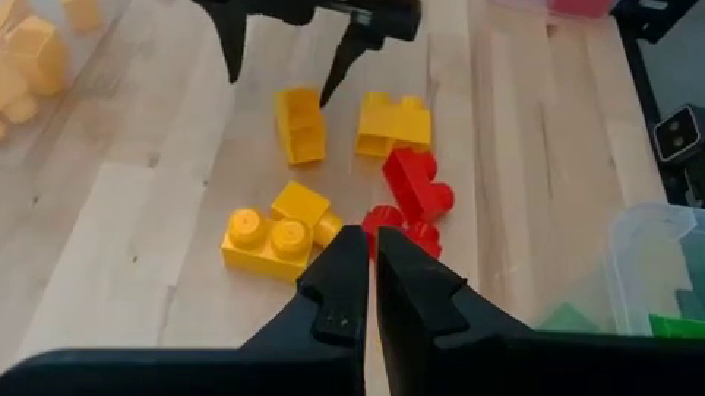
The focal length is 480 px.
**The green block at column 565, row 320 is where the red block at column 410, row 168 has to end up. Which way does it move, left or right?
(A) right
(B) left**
(A)

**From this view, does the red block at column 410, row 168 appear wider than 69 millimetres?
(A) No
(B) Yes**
(A)

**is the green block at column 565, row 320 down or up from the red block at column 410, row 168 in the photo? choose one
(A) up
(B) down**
(B)

